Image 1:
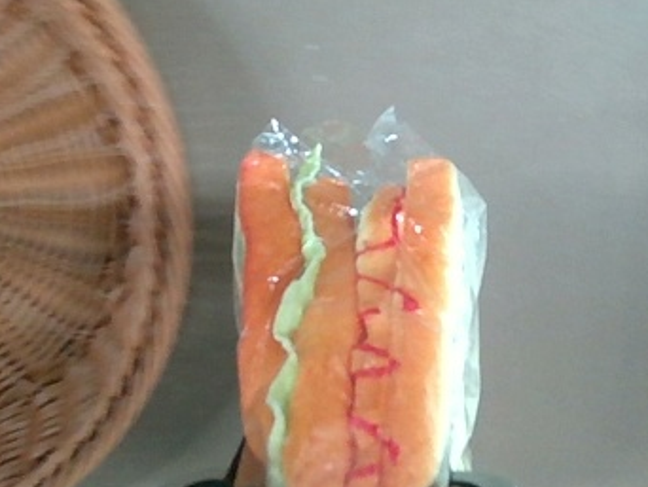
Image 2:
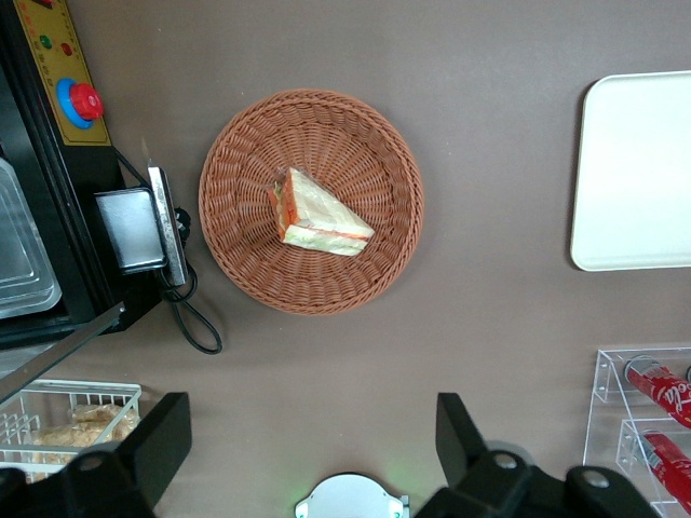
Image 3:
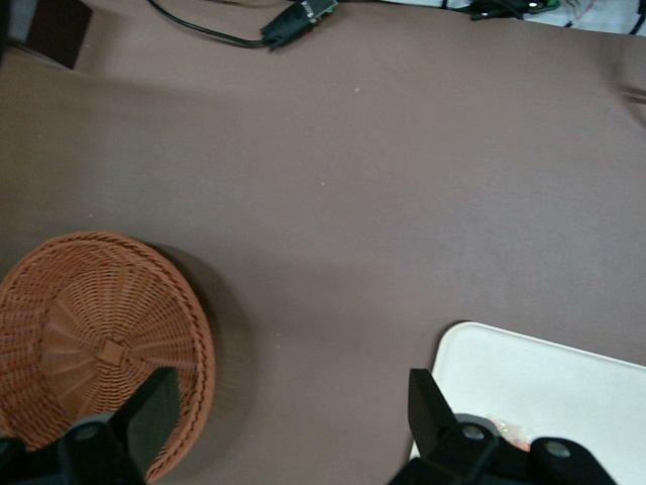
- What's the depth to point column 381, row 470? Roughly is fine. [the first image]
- 111mm
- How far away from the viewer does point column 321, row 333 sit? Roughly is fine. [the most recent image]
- 453mm
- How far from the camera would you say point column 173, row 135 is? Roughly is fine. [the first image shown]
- 288mm
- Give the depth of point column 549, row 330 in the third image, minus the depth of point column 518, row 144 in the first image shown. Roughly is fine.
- 81mm
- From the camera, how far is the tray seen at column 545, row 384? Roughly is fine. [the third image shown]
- 414mm
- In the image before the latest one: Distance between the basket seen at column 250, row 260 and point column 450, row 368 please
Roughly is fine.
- 354mm
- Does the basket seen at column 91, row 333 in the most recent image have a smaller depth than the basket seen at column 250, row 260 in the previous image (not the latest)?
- yep
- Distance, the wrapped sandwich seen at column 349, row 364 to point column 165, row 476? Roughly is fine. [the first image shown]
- 284mm
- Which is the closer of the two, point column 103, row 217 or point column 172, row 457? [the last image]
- point column 172, row 457
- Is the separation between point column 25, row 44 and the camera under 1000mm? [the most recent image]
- yep
